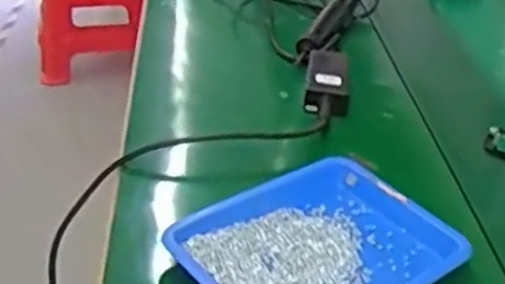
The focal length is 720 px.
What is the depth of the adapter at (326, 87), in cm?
89.1
